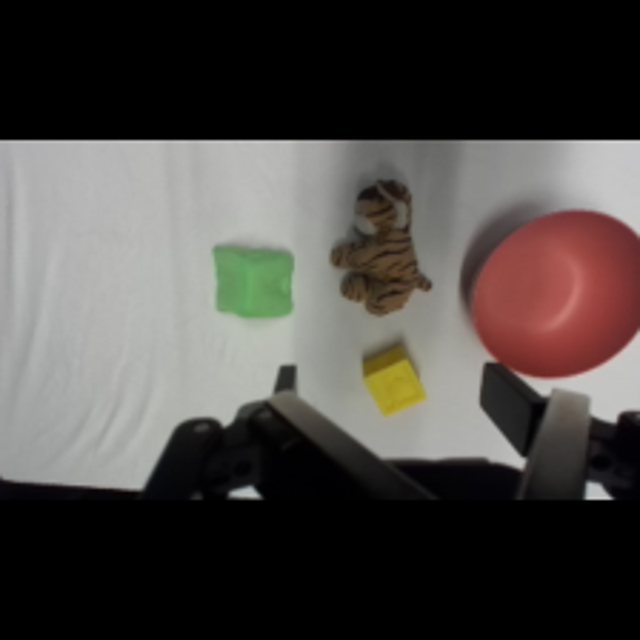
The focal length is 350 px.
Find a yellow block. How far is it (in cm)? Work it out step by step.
Pixel: (392, 381)
Edges: (378, 349), (403, 406)
Apparent size = √((403 - 378)² + (406 - 349)²) = 62 px
True size ≈ 7.6 cm
Depth = focal length × true size / apparent size = 350 × 7.6 / 62 = 42.9 cm
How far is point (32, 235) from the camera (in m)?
0.44
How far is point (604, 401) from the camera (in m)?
0.43
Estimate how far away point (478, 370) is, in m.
0.44
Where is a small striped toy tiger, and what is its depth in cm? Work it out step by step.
Pixel: (381, 255)
Edges: (362, 190), (390, 312)
Apparent size = √((390 - 362)² + (312 - 190)²) = 125 px
True size ≈ 12.9 cm
Depth = focal length × true size / apparent size = 350 × 12.9 / 125 = 36.1 cm
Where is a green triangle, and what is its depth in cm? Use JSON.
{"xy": [252, 281], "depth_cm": 38.4}
